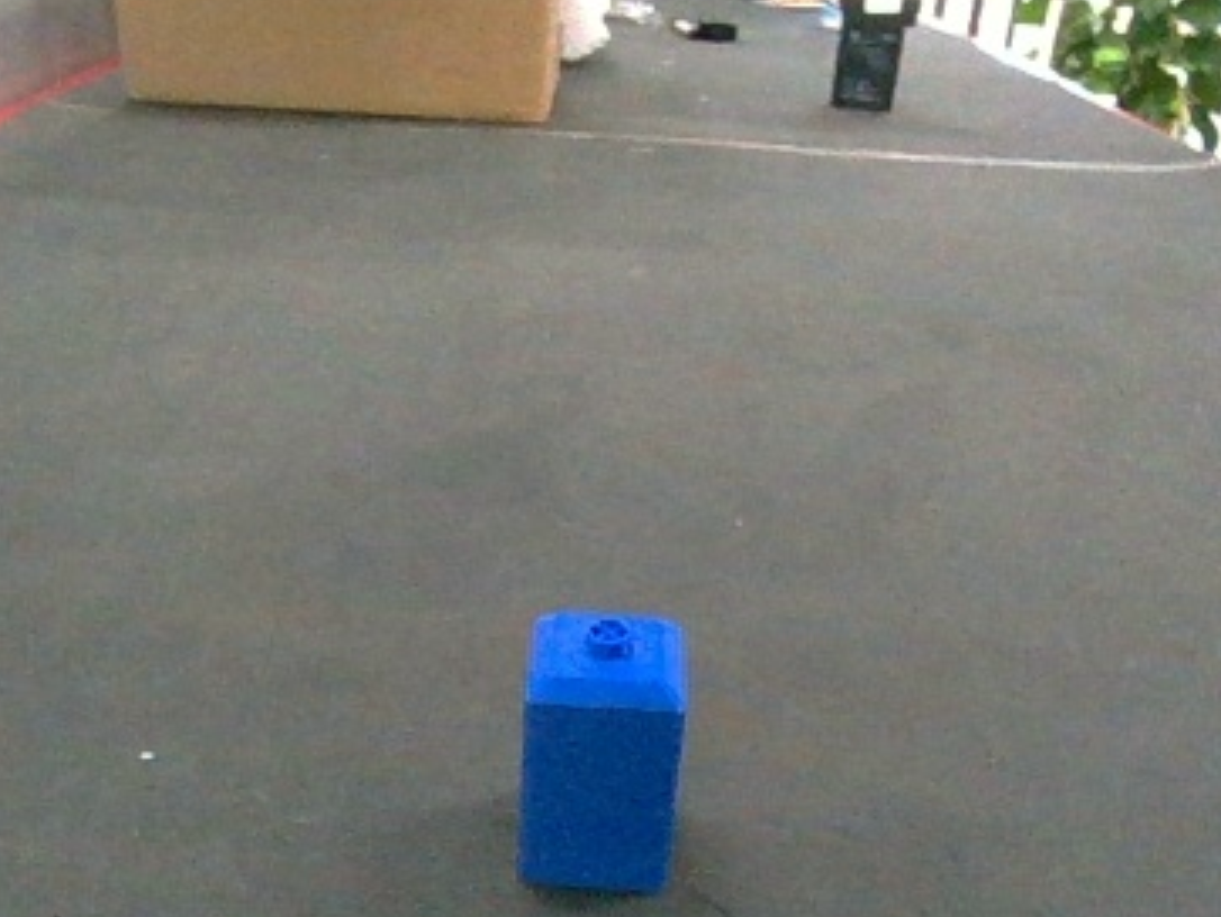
<question>How long is it, the blue container at (605, 675)?</question>
<answer>82 mm</answer>
<question>Width of the blue container at (605, 675) please.</question>
<answer>44 mm</answer>
<question>For this image, determine the depth of the blue container at (605, 675).</question>
<answer>384 mm</answer>
